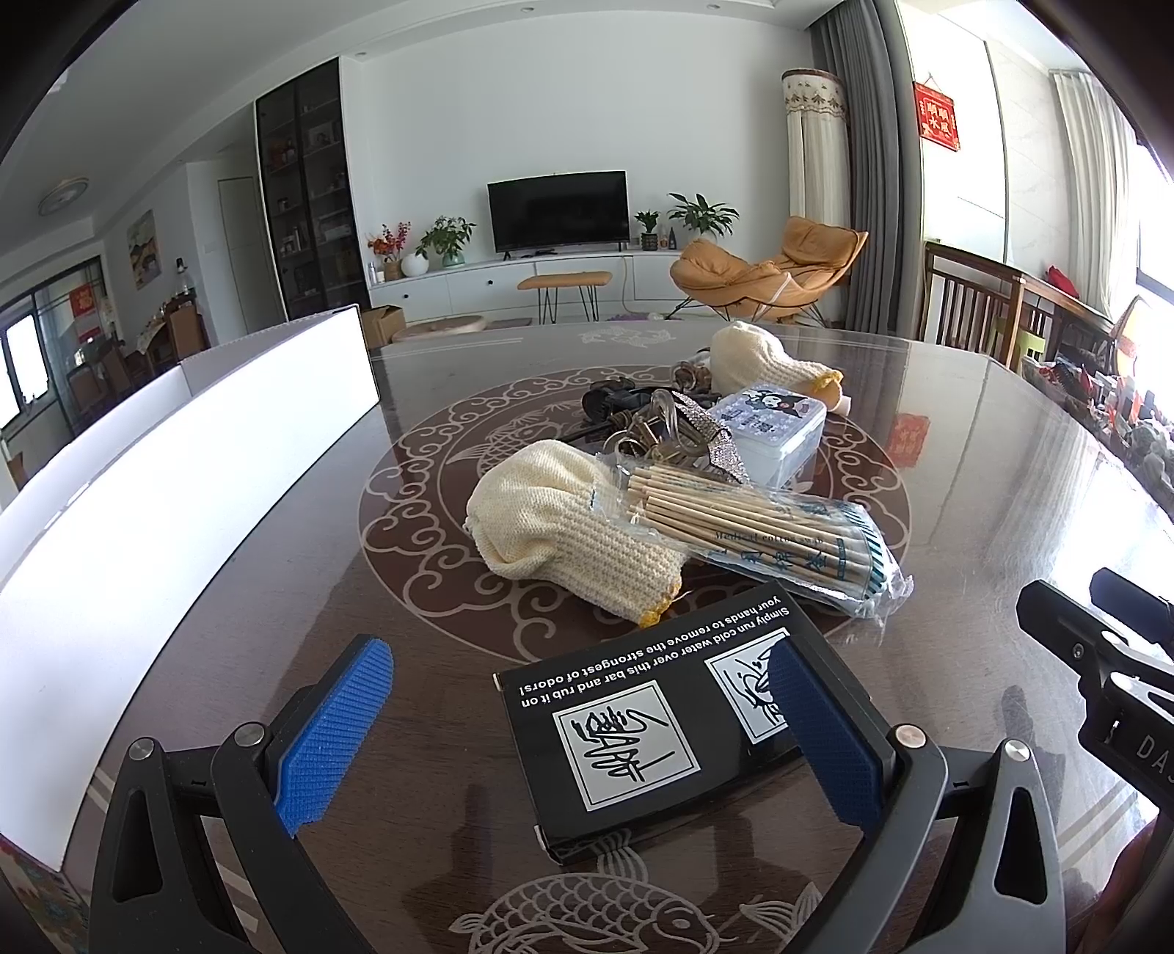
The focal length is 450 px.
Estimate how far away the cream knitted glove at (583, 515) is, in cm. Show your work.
Real size ~ 5.4 cm
Opposite edges: (559, 584), (602, 463)
Size in pixels = sqrt((602 - 559)**2 + (584 - 463)**2) = 128 px
Distance = focal length * real size / size in pixels = 450 * 5.4 / 128 = 19.0 cm
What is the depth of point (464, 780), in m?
0.128
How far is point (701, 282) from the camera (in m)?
1.708
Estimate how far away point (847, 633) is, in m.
0.163
